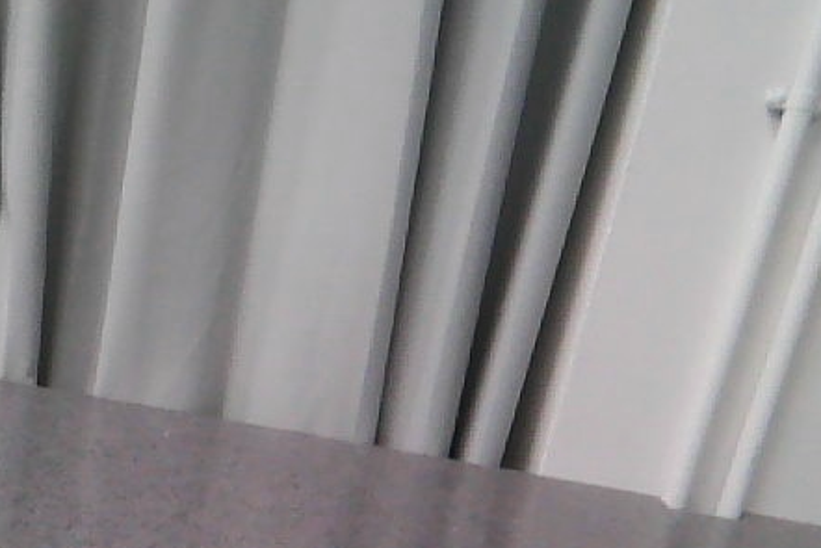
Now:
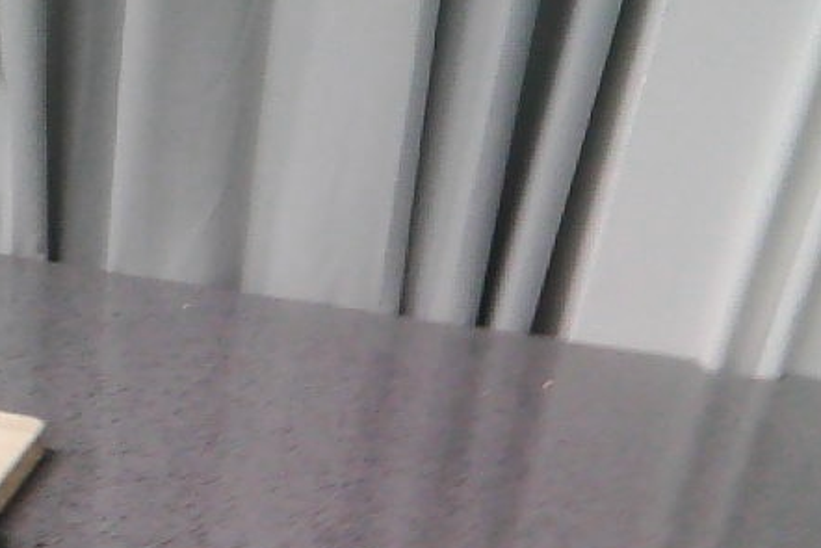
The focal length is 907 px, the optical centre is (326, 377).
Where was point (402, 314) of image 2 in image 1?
[377, 445]
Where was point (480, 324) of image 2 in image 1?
[452, 456]
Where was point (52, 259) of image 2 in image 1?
[41, 384]
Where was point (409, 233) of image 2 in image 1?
[385, 367]
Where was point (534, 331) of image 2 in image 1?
[503, 466]
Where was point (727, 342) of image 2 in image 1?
[689, 482]
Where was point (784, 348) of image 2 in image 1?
[743, 488]
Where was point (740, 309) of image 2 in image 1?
[701, 450]
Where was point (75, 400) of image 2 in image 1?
[53, 532]
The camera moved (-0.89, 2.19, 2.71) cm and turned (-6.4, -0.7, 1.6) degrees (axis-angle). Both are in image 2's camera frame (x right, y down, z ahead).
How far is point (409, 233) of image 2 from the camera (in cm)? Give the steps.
Match in image 1: (385, 367)
Lens distortion: small
Corrected for the turn = (385, 367) rotated by (6.4, 0.7, -1.6) degrees = (395, 263)
Disparity in y = 263 - 233 = 30 px
Pixels from centre = 263 - 377 = -114 px
Depth = (focal length * move down - pixels from centre * move ahead) / disparity = (907 * 2.19 - (-114) * 2.71) / 30 = (1986.33 - (-308.94)) / 30 = 2295.27 / 30 = 76.5 cm
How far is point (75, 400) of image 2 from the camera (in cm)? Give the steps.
Match in image 1: (53, 532)
Lens distortion: small
Corrected for the turn = (53, 532) rotated by (6.4, 0.7, -1.6) degrees = (71, 436)
Disparity in y = 436 - 400 = 36 px
Pixels from centre = 436 - 377 = 59 px
Depth = (focal length * move down - pixels from centre * move ahead) / disparity = (907 * 2.19 - 59 * 2.71) / 36 = (1986.33 - 159.89) / 36 = 1826.44 / 36 = 50.7 cm
